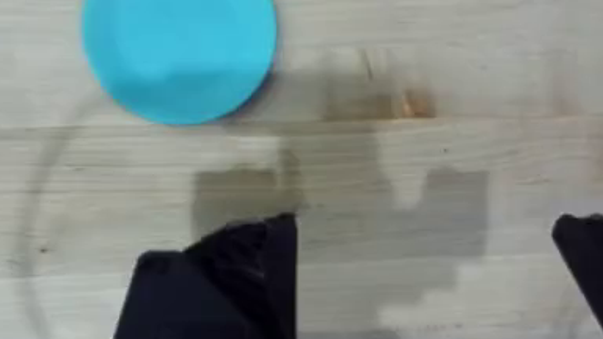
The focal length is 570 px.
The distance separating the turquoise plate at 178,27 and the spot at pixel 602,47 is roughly 0.274 meters.
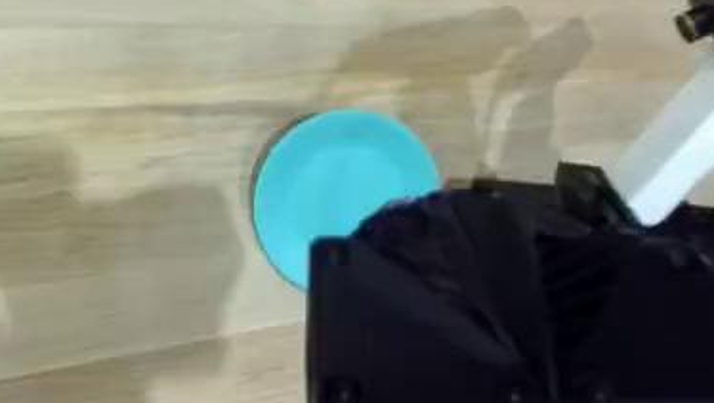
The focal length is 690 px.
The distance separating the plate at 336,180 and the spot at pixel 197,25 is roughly 0.128 meters.
